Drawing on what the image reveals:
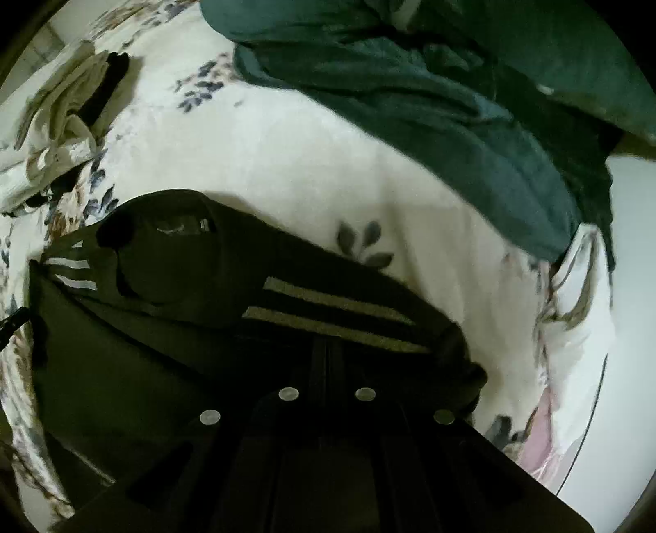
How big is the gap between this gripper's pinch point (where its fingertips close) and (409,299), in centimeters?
5.6

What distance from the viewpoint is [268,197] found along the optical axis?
0.161 meters

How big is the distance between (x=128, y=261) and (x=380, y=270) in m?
0.180

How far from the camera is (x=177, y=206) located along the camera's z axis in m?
0.148

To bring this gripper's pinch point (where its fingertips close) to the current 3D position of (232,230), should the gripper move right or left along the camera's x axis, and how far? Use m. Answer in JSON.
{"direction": "left", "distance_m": 0.061}

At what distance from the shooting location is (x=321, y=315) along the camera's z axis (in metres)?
0.142

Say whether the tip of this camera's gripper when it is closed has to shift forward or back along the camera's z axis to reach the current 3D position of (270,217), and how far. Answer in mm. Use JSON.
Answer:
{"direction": "forward", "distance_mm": 30}

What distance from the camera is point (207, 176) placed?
165 mm

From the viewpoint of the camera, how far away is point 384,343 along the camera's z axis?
0.451 feet

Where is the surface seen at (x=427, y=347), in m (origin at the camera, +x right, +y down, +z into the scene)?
(0.058, 0.041, 0.137)

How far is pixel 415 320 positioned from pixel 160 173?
0.737 ft

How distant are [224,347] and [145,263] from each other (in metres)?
0.086

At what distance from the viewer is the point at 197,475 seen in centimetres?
4.1

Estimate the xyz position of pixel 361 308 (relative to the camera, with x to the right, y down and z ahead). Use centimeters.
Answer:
(1.9, 1.8, 14.5)

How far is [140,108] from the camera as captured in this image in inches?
6.66

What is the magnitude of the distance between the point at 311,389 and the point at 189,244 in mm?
122

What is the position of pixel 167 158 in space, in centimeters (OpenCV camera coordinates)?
(-13.7, -10.2, 16.8)

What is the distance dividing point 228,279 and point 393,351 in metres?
0.105

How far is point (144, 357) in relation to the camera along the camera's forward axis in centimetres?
12.5

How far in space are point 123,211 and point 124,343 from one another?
0.319 feet

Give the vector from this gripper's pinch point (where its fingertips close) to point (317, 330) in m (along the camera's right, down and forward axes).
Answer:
(-0.007, -0.008, 0.010)

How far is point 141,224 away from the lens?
0.489 feet
